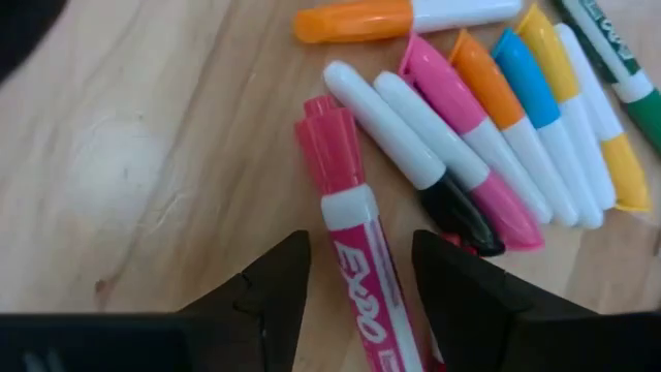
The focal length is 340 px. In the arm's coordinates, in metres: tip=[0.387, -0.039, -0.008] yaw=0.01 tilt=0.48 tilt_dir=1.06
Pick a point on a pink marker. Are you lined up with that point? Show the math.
Pink marker: pixel (351, 248)
Where the gripper would land: (363, 247)
Error right in the picture ≈ -0.007 m
Error up in the picture ≈ 0.001 m
Picture right, in the arm's axes = (cos(yaw), sin(yaw)) = (cos(0.01), sin(0.01)) = (1.000, 0.010)
Picture up, in the arm's axes = (-sin(yaw), cos(yaw)) = (-0.010, 1.000)
Move = error right × picture right + error up × picture up = -0.007 × (1.000, 0.010) + 0.001 × (-0.010, 1.000) = (-0.007, 0.001) m
Target = tip + move = (0.387, -0.039) + (-0.007, 0.001) = (0.380, -0.038) m
Distance to move = √((-0.007)² + 0.001²) = 0.007 m
Lined up (within 0.02 m)? 0.007 < 0.02, so yes
